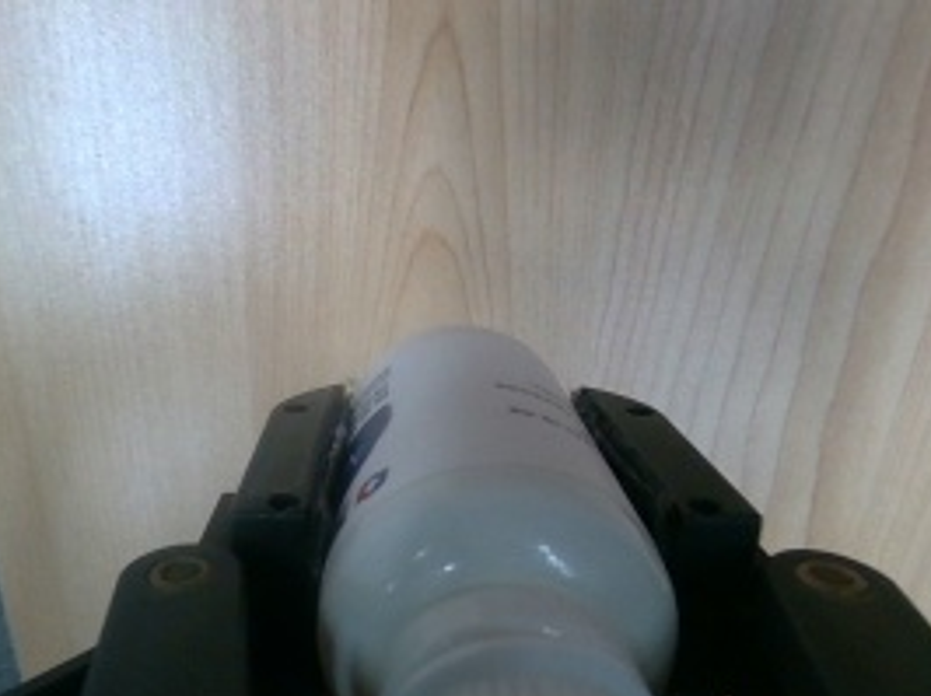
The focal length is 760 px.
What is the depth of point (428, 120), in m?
0.174
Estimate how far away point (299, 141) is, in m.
0.175
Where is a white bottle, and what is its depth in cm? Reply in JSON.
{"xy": [495, 610], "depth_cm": 6.2}
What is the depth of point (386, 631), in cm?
6.6
